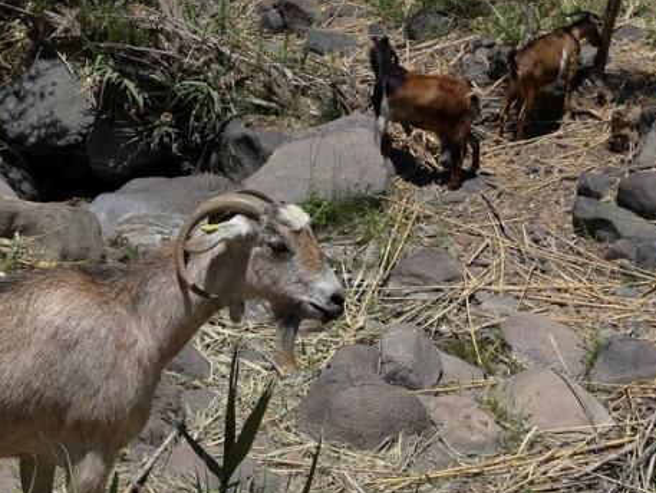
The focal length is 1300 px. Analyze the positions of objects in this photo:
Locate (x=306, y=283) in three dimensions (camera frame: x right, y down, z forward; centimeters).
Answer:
(-7, 13, 449)

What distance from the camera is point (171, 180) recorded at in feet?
28.0

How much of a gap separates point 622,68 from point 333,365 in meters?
4.50

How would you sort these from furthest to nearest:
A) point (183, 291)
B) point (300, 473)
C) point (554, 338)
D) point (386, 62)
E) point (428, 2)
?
point (428, 2), point (386, 62), point (554, 338), point (300, 473), point (183, 291)

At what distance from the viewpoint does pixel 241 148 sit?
8.68 metres

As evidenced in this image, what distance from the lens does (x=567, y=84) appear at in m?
9.02

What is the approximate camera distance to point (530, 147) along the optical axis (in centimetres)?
901

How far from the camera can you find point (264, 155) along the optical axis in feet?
28.0

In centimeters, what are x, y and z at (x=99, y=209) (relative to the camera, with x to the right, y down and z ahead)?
(-145, -24, 829)

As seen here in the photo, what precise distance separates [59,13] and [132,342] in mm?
5478

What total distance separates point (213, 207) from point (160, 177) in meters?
4.70

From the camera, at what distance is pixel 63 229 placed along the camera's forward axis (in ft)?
24.3

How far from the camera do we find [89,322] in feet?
14.3

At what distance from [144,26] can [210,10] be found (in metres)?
1.42

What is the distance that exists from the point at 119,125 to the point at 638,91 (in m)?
3.67

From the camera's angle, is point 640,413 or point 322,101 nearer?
point 640,413

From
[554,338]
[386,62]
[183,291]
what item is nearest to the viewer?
[183,291]

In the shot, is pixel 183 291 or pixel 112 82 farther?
pixel 112 82

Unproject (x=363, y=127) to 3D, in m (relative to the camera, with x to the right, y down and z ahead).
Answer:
(0.23, -0.77, 8.47)

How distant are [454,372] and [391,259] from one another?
1.15 metres

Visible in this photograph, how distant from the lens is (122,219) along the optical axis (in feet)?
26.5

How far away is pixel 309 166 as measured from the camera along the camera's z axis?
810cm
